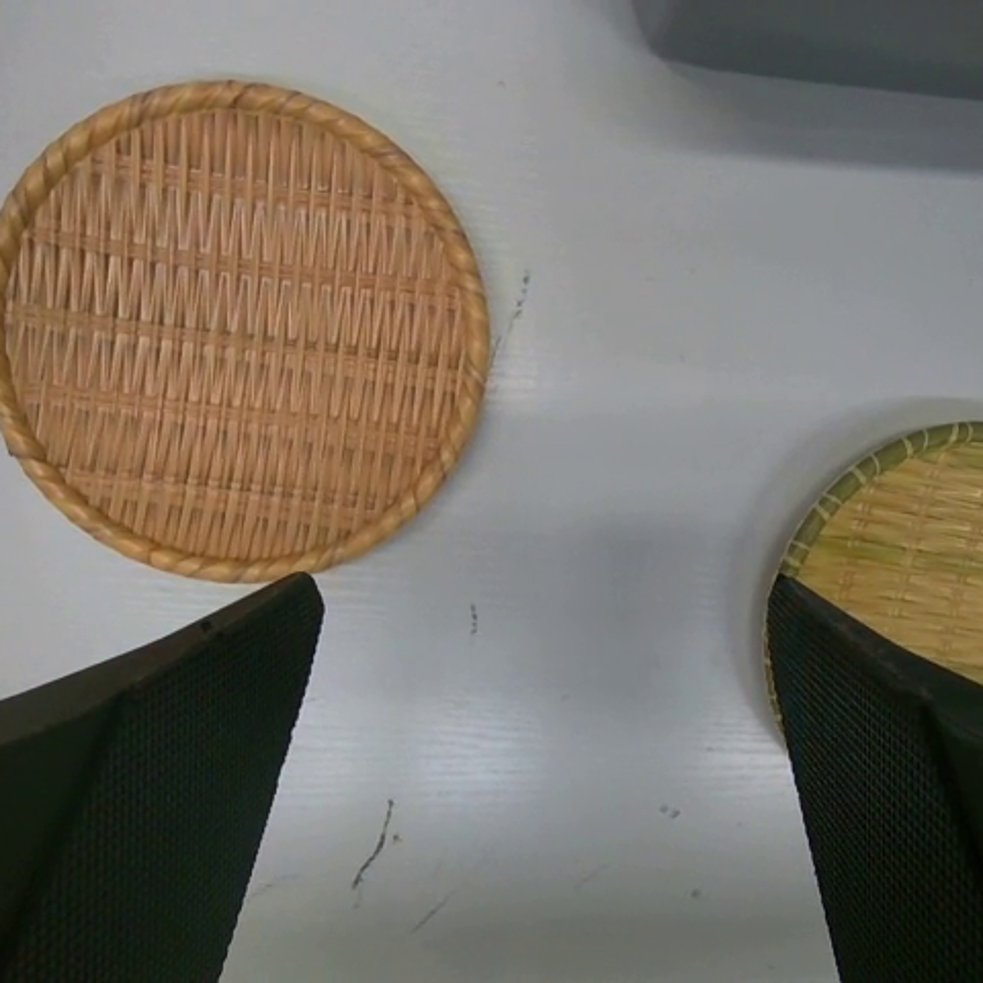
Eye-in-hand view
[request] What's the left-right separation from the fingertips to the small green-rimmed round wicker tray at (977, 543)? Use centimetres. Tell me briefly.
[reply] It's 17.8cm right.
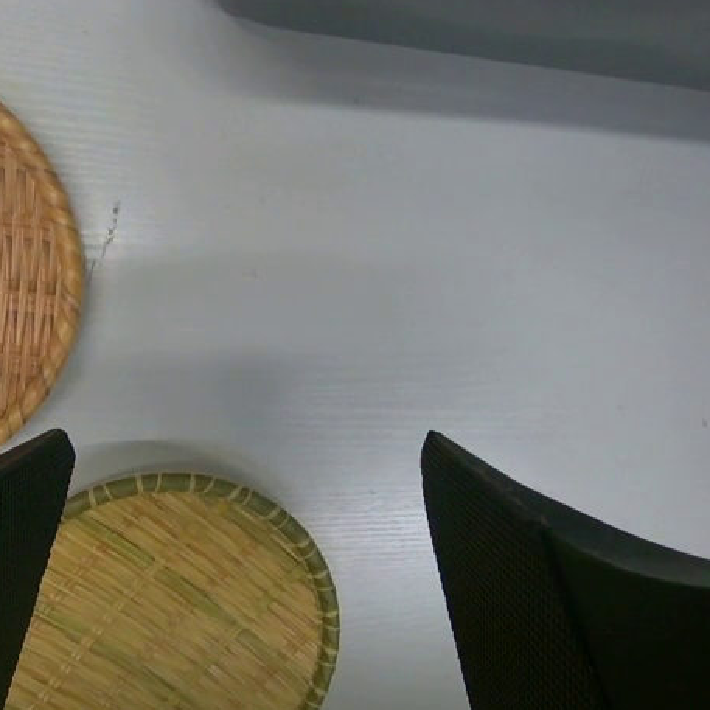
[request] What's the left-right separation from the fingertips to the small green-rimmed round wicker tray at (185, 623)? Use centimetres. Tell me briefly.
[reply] It's 3.4cm left.
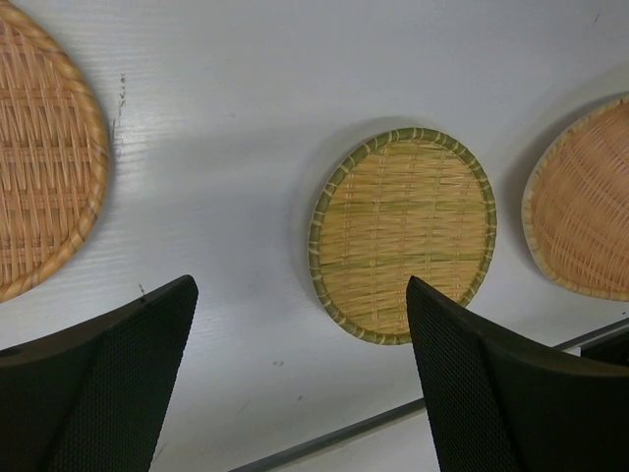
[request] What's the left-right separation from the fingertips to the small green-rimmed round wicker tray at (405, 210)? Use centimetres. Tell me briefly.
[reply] It's 7.9cm right.
